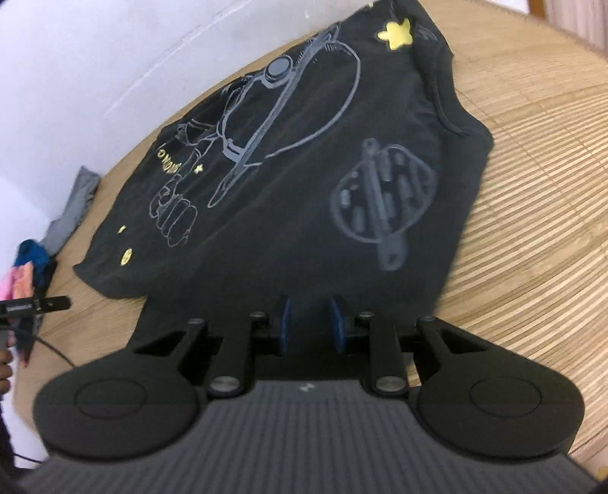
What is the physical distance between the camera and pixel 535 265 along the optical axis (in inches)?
4.52

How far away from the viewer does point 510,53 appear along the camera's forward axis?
0.20 meters

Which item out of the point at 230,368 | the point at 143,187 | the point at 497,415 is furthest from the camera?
the point at 143,187

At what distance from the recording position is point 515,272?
0.12 m

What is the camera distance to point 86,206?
0.64 metres

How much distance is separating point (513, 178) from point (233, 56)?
616mm

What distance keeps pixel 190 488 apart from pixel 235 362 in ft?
0.13

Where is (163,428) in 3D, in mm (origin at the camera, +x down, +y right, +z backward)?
(35, -30, -44)

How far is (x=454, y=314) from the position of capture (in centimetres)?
12.6

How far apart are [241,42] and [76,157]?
58.4cm

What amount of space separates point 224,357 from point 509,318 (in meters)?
0.12

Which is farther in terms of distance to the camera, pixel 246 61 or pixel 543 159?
pixel 246 61

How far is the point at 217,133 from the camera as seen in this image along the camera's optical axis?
33.0 centimetres

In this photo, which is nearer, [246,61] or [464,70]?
[464,70]

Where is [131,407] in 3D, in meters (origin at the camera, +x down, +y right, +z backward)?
(0.034, -0.040, -0.048)

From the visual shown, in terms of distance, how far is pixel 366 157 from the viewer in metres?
0.18

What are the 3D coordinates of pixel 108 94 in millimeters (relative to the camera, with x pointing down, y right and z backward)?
(-413, -508, -489)

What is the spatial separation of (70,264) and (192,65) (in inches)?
20.39

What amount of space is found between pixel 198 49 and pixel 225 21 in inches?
3.49

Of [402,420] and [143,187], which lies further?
[143,187]

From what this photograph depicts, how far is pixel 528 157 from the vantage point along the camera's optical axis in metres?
0.14

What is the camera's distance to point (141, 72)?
18.76 inches

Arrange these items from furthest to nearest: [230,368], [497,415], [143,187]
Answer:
[143,187] > [230,368] > [497,415]
